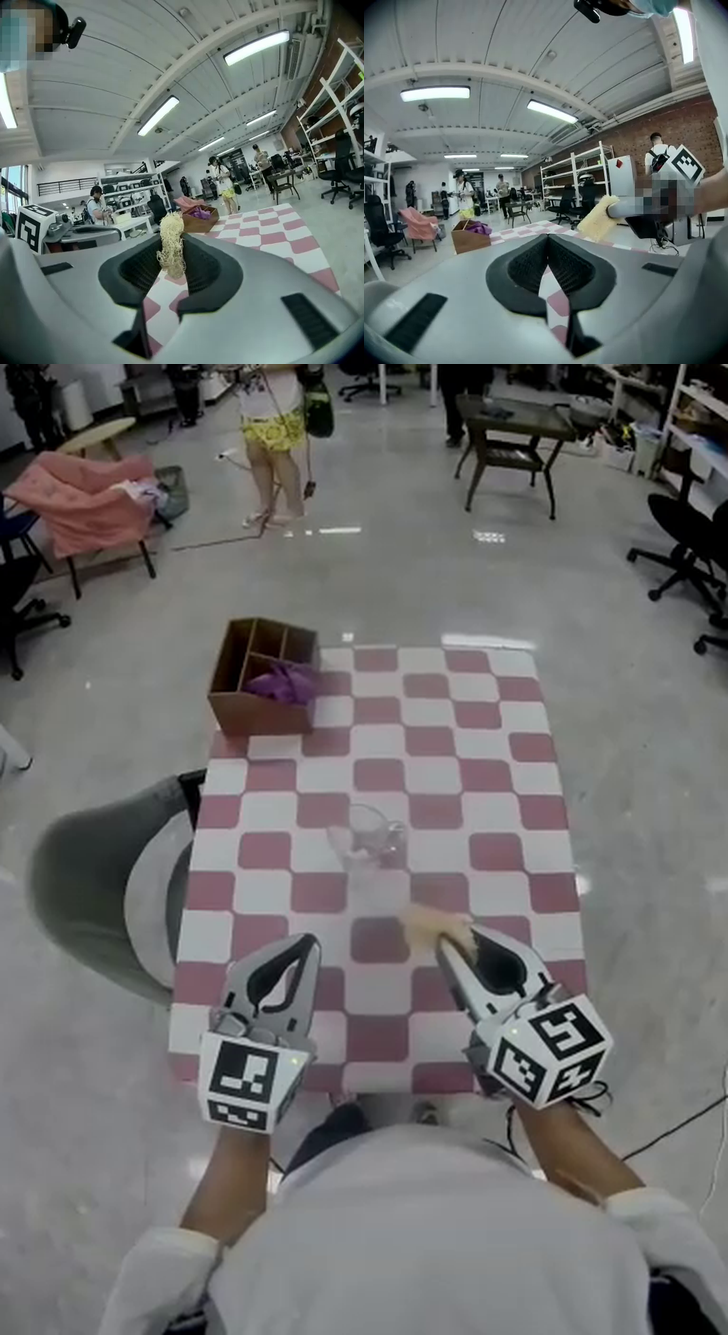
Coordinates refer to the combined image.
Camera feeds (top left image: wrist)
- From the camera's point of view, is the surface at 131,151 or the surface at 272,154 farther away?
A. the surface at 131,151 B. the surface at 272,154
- B.
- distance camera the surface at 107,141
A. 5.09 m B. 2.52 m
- B.
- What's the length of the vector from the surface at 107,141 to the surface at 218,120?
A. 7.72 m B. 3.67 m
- B.
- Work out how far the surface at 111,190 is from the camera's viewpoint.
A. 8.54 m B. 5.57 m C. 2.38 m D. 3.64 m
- C.
